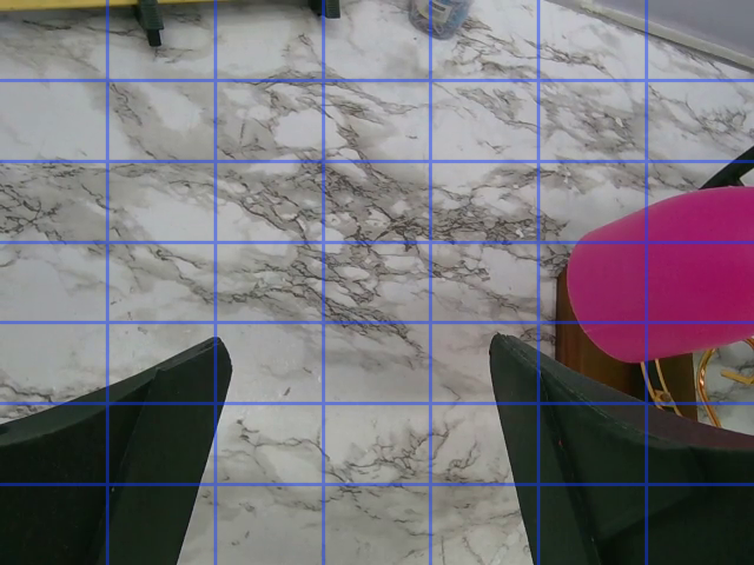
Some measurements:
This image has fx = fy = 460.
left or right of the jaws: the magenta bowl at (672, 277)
right
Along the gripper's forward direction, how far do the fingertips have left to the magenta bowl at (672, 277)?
about 6.0 cm
